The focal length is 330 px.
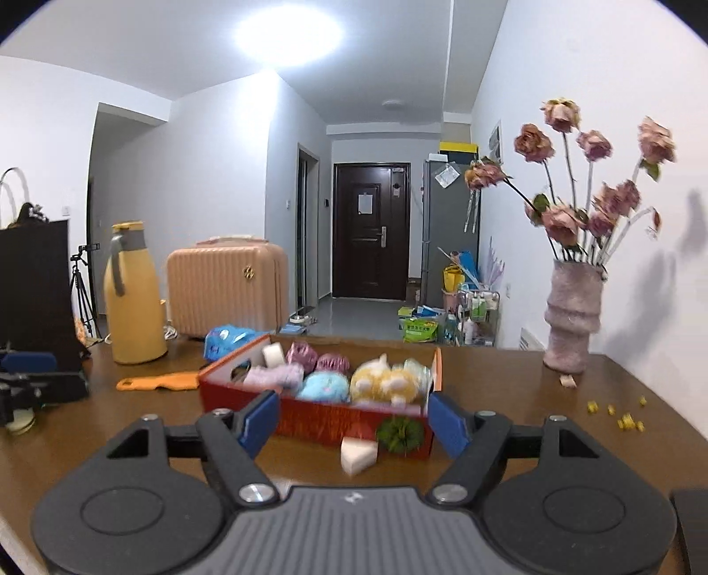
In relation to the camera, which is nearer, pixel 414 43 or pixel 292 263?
pixel 414 43

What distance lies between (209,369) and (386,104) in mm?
4154

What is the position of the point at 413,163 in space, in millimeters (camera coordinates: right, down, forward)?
(860, -2327, 4476)

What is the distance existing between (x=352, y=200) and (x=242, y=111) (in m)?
2.423

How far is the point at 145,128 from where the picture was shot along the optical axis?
283.6 centimetres

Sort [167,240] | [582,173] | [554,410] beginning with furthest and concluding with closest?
1. [167,240]
2. [582,173]
3. [554,410]

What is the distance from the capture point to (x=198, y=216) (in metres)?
2.937

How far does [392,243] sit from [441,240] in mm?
1842

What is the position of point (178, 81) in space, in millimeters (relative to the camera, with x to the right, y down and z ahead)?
(-1808, -2448, 2341)

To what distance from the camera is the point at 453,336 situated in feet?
8.180

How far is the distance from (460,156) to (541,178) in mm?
1903

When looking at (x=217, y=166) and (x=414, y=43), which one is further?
(x=217, y=166)

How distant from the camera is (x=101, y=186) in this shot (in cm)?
312.1

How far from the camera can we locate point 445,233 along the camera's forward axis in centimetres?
301.8

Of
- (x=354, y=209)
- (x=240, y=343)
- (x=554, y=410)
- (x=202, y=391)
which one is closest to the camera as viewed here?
(x=202, y=391)

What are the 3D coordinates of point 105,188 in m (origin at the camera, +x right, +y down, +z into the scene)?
(-3.245, -1.709, 3.115)

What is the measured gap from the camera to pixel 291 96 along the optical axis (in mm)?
2988

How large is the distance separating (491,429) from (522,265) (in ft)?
5.887

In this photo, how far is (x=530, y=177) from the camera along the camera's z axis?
139.2cm

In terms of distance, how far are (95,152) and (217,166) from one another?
2.370 m

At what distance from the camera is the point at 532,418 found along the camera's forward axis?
0.445 meters

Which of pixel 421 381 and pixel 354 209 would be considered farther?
pixel 354 209

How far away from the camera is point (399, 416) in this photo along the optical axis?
0.353 metres
